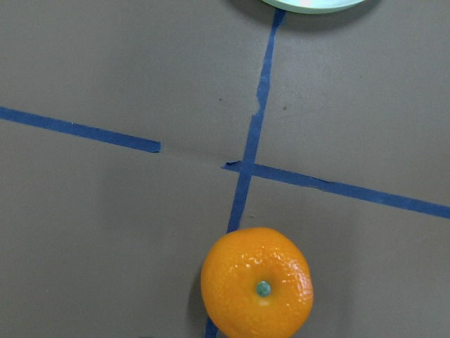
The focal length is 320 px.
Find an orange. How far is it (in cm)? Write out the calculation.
Position in the image: (256, 284)
Opposite edges: (201, 282), (311, 282)
Size in pixels = 311 - 201 = 110 px
Real size ≈ 7.7 cm
Depth = focal length * real size / size in pixels = 320 * 7.7 / 110 = 22.4 cm
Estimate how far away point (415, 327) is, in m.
0.260
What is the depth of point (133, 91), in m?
0.283
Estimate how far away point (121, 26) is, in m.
0.290
